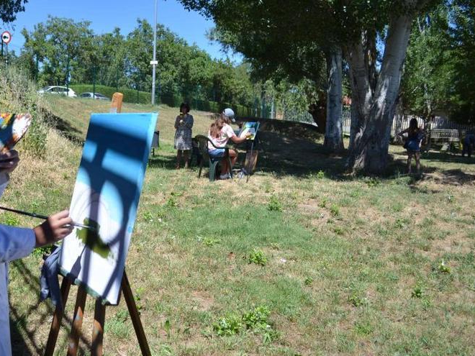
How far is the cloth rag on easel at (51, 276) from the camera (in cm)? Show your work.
Endpoints: (55, 246), (54, 306)
Actual size ~ 30.5 cm
Size in pixels = sqrt((55 - 54)**2 + (306 - 246)**2) = 60 px
Focal length ~ 480 px
Depth = focal length * actual size / size in pixels = 480 * 30.5 / 60 = 244.0 cm
